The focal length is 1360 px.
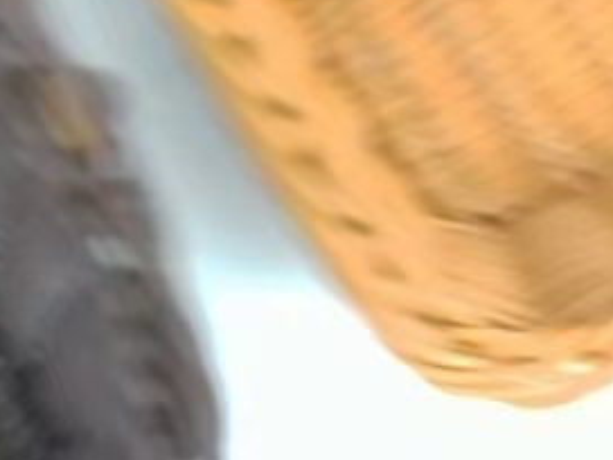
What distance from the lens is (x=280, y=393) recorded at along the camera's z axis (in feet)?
0.976

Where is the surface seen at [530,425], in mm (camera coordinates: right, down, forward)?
(49, 42, 306)

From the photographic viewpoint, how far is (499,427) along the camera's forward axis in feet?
0.999

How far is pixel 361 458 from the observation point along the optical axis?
29.9 centimetres

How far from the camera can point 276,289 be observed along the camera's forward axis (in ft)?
0.993

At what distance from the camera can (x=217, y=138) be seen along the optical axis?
1.011 ft

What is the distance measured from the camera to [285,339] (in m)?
0.300

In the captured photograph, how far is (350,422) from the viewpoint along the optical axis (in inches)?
11.78

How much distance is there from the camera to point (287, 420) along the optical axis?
0.297 m

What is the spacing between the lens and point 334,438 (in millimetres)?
298
